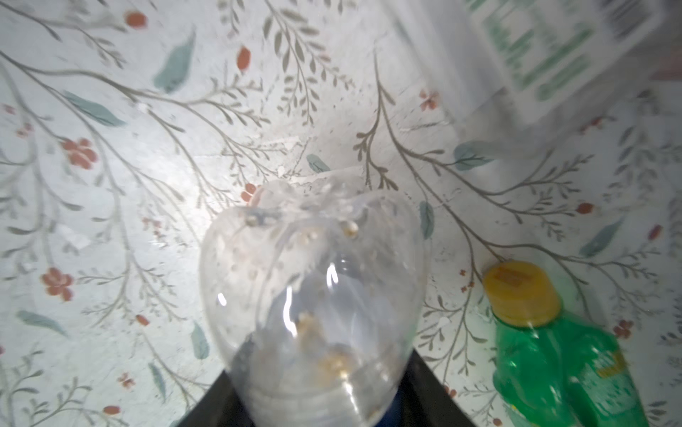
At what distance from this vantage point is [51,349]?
0.14 m

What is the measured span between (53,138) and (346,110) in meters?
0.14

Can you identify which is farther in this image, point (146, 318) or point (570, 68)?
point (146, 318)

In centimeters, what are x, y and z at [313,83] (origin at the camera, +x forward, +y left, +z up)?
(11.7, 0.9, 5.7)

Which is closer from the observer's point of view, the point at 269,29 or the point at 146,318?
the point at 269,29

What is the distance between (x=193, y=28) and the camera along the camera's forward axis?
0.11 meters

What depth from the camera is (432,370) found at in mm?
80

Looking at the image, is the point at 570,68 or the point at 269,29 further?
the point at 269,29

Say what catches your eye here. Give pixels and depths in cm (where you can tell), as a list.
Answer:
- clear blue-capped bottle (313,288)
- green bottle (553,362): 12.6 cm

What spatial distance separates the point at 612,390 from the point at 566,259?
6.6cm

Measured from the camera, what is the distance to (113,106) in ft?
0.38

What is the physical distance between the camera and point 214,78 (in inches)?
4.51

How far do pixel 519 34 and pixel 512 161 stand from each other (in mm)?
70

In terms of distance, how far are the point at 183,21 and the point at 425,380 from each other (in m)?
0.17

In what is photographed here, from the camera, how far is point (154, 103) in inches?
4.57

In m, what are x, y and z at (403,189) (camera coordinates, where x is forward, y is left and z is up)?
(0.131, -0.040, 0.010)

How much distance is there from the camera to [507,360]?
0.13 m

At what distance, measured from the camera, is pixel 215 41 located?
111 millimetres
